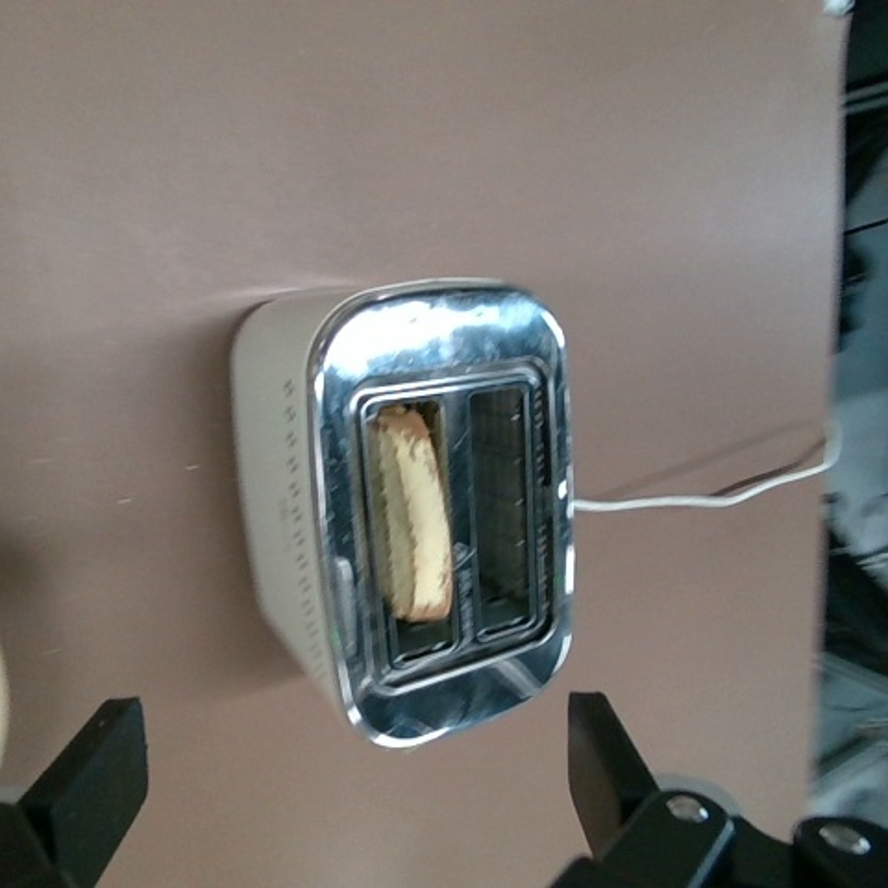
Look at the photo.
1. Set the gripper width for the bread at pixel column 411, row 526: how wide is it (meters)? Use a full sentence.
The bread at pixel column 411, row 526 is roughly 0.04 m across.
